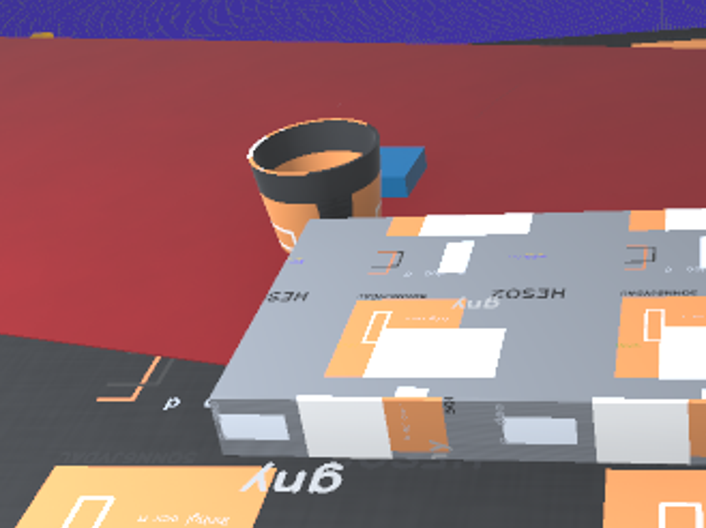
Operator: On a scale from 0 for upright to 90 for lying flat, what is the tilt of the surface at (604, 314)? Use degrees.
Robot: 90 deg
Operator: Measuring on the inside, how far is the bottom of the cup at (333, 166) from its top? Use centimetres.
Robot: 4.0 centimeters
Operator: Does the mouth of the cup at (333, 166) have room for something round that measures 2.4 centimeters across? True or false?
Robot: true
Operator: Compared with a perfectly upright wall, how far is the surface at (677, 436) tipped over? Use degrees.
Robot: 0 deg
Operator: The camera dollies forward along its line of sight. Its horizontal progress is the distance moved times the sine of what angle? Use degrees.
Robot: 61 deg
